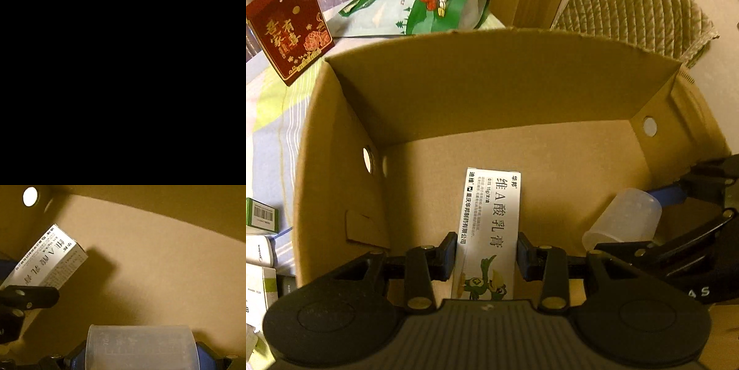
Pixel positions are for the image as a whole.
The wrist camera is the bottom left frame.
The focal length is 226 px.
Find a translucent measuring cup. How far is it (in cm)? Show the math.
Position in the image: (141, 357)
Opposite edges: (85, 359), (199, 359)
Size in pixels = 199 - 85 = 114 px
Real size ≈ 6.2 cm
Depth = focal length × real size / size in pixels = 226 × 6.2 / 114 = 12.3 cm
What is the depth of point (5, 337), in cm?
10.7
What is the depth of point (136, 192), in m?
0.20
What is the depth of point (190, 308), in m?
0.20
